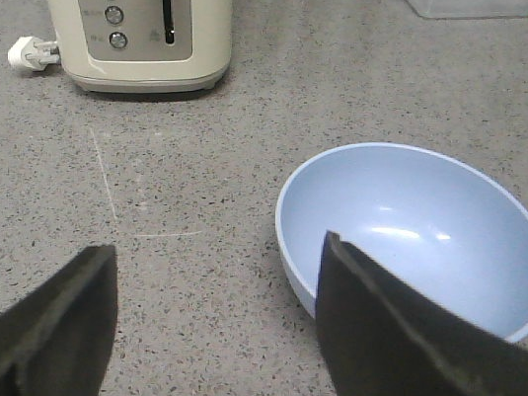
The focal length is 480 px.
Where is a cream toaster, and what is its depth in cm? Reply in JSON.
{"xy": [146, 15], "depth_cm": 36.3}
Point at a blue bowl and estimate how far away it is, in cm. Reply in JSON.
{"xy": [412, 224], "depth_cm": 30.2}
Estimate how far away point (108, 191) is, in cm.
34.4
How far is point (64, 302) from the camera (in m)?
0.085
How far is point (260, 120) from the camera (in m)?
0.404
